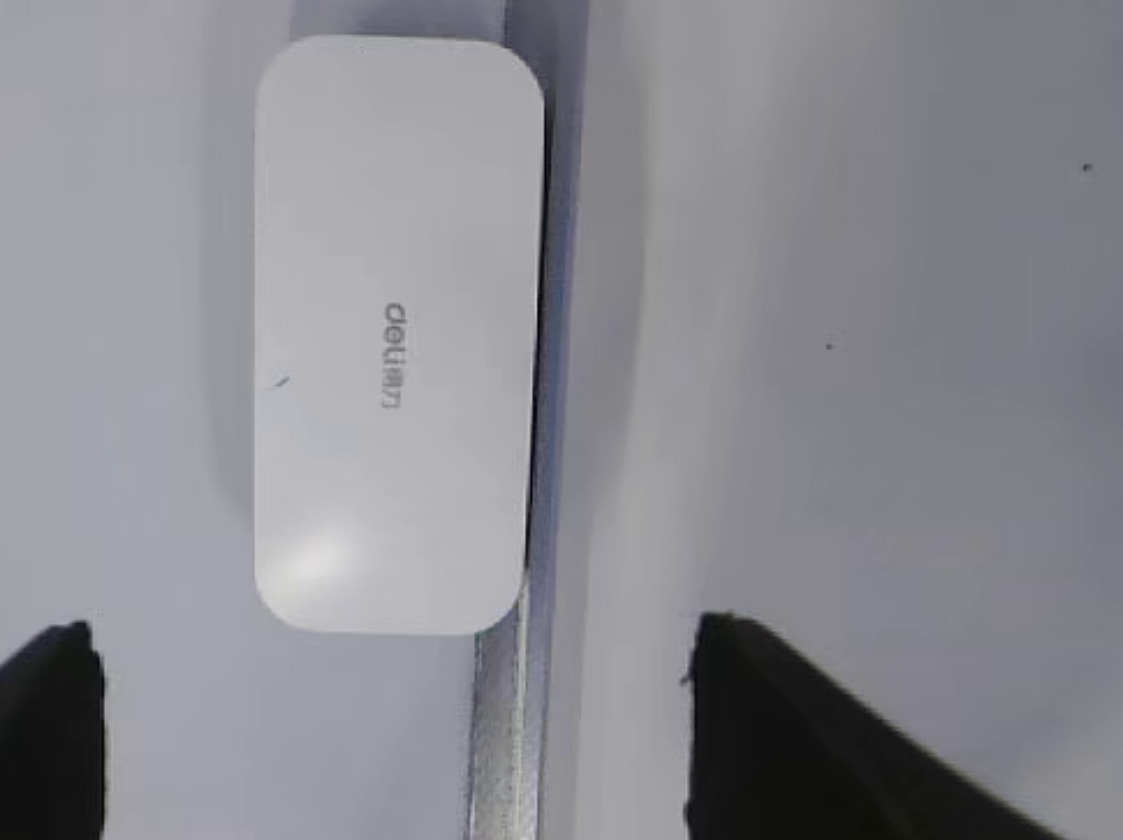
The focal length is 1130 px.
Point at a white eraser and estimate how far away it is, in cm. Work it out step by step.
Pixel: (397, 144)
Edges: (399, 40), (399, 632)
Size in the image = 632 - 40 = 592 px
Real size: about 13.6 cm
Distance from the camera = focal length * real size / size in the image = 1130 * 13.6 / 592 = 26.0 cm
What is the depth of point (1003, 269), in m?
0.291
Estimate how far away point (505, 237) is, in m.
0.258
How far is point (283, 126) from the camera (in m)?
0.254
